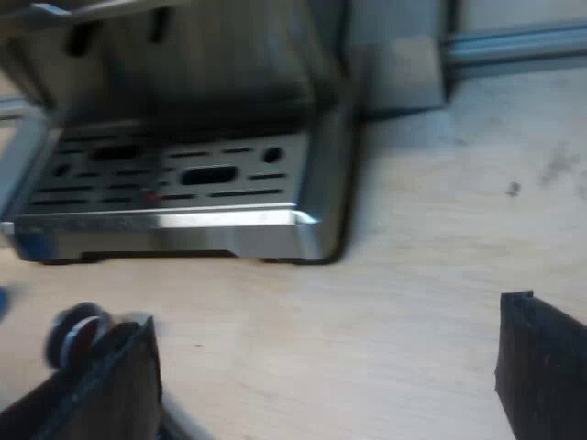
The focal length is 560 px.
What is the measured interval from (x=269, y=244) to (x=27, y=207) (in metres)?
0.243

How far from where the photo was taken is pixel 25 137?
60.6 cm

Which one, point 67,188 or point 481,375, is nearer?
point 481,375

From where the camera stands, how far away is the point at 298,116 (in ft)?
1.595

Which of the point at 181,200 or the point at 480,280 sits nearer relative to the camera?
the point at 480,280

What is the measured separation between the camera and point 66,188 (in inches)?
20.56

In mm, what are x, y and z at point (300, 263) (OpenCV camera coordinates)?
(-1, 28, 464)

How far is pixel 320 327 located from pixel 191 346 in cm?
10.7

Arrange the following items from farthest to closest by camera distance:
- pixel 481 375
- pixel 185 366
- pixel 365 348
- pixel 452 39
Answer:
pixel 452 39
pixel 185 366
pixel 365 348
pixel 481 375

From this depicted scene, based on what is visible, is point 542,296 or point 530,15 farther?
point 530,15

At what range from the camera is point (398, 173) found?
48.9 cm

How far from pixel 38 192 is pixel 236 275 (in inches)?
8.41

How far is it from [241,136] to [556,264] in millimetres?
273

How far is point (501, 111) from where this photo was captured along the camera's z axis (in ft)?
1.627

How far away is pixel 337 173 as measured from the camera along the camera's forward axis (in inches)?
17.89

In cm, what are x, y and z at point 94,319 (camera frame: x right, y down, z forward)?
(-17.2, 7.4, 46.7)

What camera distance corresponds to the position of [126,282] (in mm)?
510

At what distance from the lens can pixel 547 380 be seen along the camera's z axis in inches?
3.49

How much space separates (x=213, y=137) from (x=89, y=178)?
12.3cm

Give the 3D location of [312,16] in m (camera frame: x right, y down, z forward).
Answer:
(0.008, -0.163, 0.429)

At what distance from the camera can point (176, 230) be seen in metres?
0.461

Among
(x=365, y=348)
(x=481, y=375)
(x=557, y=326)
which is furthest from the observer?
(x=365, y=348)

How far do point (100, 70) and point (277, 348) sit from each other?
299 millimetres
